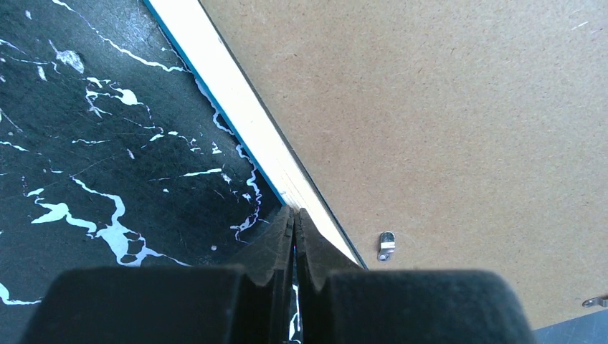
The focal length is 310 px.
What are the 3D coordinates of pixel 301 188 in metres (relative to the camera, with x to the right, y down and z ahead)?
(0.001, 0.006, 0.154)

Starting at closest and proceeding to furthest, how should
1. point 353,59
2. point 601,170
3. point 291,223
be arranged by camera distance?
point 291,223 < point 353,59 < point 601,170

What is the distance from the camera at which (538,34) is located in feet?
0.504

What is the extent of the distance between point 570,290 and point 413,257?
16.1 cm

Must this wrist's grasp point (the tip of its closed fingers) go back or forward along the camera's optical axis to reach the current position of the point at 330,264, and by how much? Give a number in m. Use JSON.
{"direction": "back", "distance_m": 0.069}

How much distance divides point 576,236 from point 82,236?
1.037 ft

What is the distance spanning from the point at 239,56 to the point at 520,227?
0.716 ft

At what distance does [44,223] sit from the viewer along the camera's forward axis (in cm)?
12.7

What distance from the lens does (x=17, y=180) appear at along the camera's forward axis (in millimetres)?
119

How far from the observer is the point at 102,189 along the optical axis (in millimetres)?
132

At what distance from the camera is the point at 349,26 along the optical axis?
137 millimetres

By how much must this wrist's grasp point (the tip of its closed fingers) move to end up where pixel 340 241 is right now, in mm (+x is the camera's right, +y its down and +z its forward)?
(26, 20, 26)

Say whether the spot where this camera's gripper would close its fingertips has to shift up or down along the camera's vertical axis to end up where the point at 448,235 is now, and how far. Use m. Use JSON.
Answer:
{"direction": "down", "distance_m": 0.023}

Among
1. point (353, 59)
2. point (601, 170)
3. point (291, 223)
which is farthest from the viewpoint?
point (601, 170)

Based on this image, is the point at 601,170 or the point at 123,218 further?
the point at 601,170

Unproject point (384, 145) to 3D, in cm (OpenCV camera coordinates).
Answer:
(4.6, -1.6, 16.5)

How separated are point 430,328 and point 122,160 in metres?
0.136

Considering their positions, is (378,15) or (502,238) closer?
(378,15)

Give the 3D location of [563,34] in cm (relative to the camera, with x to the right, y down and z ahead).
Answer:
(13.4, -7.1, 15.5)

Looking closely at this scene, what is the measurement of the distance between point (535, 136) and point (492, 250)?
8.7 cm

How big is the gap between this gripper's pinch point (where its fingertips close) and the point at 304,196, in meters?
0.011

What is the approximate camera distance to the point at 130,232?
0.463 ft

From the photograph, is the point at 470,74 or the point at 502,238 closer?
the point at 470,74

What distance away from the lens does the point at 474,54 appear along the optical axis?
154 millimetres

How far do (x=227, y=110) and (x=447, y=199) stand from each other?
14.2cm

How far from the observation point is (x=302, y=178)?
0.507 ft

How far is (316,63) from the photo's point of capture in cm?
14.1
